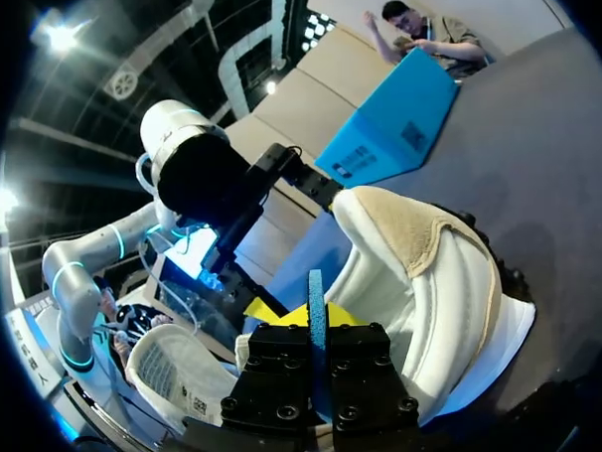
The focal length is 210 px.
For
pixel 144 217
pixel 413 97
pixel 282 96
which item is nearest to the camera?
pixel 413 97

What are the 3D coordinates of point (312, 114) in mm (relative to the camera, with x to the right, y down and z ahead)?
(107, -1256, 2127)

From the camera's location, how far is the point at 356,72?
75.61 inches

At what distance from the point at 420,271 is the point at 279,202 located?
183.6cm

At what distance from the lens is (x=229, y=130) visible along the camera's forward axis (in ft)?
6.212

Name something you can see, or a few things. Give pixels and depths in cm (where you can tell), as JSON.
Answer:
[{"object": "padded heel collar", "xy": [424, 260], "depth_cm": 6.9}, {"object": "insole", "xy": [317, 287]}]

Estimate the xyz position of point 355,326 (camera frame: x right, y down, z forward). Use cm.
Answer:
(2.3, 4.5, 8.3)

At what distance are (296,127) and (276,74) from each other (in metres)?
3.798

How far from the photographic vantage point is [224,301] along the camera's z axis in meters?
2.048

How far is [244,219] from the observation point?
18.1cm

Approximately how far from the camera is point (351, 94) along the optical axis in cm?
205.2

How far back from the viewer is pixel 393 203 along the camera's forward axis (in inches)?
3.22

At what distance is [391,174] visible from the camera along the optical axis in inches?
15.00

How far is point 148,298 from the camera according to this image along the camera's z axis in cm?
214.9

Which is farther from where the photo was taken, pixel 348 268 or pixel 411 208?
pixel 348 268

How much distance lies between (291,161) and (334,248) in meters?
0.308

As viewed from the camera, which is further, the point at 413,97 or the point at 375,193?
the point at 413,97

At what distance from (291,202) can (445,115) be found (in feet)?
5.361
